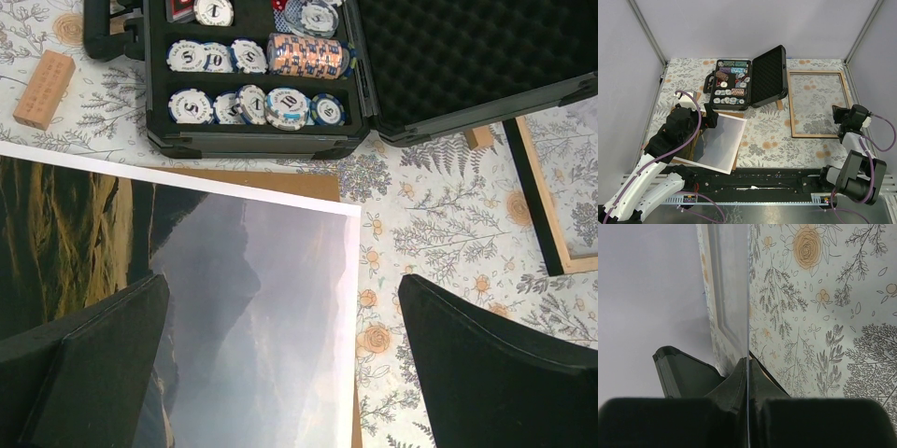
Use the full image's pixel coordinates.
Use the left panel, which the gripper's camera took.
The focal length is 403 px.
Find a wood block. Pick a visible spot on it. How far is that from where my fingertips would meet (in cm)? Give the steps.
Where the fingertips would meet: pixel (285, 279), depth ≈ 14.9 cm
Wood block: pixel (43, 89), depth ≈ 36.2 cm
Ahead = object depth − fingertip depth = 36.2 − 14.9 = 21.3 cm
Right of the fingertips ≈ -22.3 cm
Down from the fingertips ≈ -14.6 cm
Total distance = √(ahead² + right² + down²) = √(21.3² + (-22.3)² + (-14.6)²) = 34.1 cm
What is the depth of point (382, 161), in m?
0.450
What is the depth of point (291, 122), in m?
0.370
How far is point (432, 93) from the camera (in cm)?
39.1
